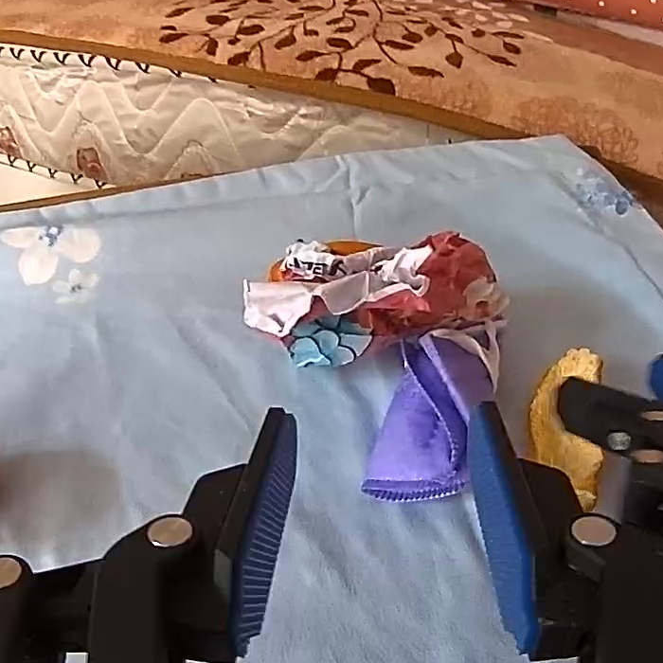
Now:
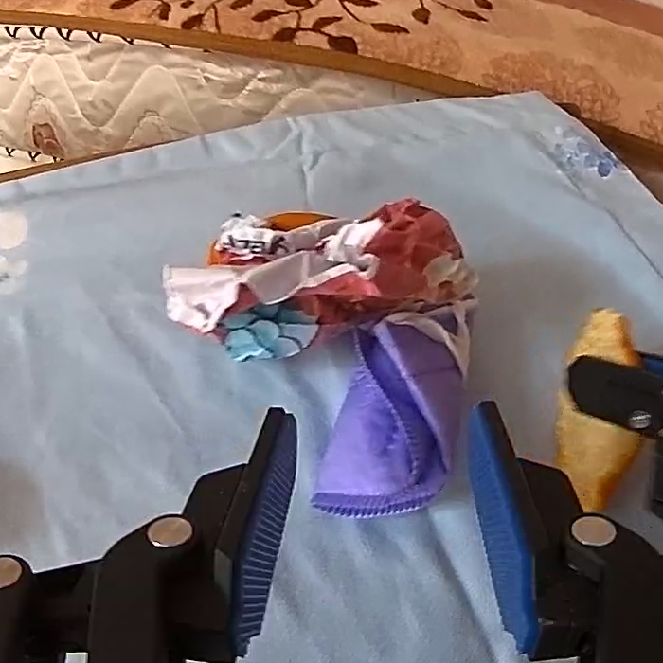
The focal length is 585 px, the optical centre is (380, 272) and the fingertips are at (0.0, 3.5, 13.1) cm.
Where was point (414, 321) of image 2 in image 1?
[452, 336]
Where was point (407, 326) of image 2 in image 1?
[447, 340]
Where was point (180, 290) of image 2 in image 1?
[256, 301]
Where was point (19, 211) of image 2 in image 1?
[91, 229]
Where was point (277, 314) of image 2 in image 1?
[338, 326]
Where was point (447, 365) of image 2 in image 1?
[480, 374]
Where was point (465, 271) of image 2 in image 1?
[498, 293]
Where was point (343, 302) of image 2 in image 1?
[393, 317]
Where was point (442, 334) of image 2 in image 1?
[477, 348]
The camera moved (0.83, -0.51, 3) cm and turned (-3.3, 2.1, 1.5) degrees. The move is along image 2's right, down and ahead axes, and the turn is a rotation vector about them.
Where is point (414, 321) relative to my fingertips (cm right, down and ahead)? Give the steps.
Same point in image 1: (452, 336)
Lens distortion: small
Without the rotation = (452, 336) rotated by (3.3, -2.1, -1.5) degrees = (431, 300)
Parallax in y = 300 - 321 = -21 px
Pixels from centre = 300 - 272 = 28 px
Depth = (focal length * move down - pixels from centre * move ahead) / parallax = (585 * (-0.51) - 28 * 3) / (-21) = (-298.35 - 84) / (-21) = -382.35 / (-21) = 18.2 cm
Right of the camera = (x - centre x) * depth / focal length = (414 - 380) * 18.2 / 585 = 1.1 cm
Down from the camera = (y - centre y) * depth / focal length = (321 - 272) * 18.2 / 585 = 1.5 cm
Offset = (right, down, depth) - fingertips = (1.1, 1.5, 18.2) - (0.0, 3.5, 13.1) = (1.1, -2.0, 5.1) cm
Between the fingers? no
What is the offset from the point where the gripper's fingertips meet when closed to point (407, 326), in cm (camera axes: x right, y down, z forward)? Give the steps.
Same point in image 1: (447, 340)
Lens distortion: small
Without the rotation = (447, 340) rotated by (3.3, -2.1, -1.5) degrees = (426, 304)
Parallax in y = 304 - 326 = -22 px
Pixels from centre = 304 - 272 = 32 px
Depth = (focal length * move down - pixels from centre * move ahead) / parallax = (585 * (-0.51) - 32 * 3) / (-22) = (-298.35 - 96) / (-22) = -394.35 / (-22) = 17.9 cm
Right of the camera = (x - centre x) * depth / focal length = (407 - 380) * 17.9 / 585 = 0.8 cm
Down from the camera = (y - centre y) * depth / focal length = (326 - 272) * 17.9 / 585 = 1.7 cm
Offset = (right, down, depth) - fingertips = (0.8, 1.7, 17.9) - (0.0, 3.5, 13.1) = (0.8, -1.8, 4.8) cm
Between the fingers? no
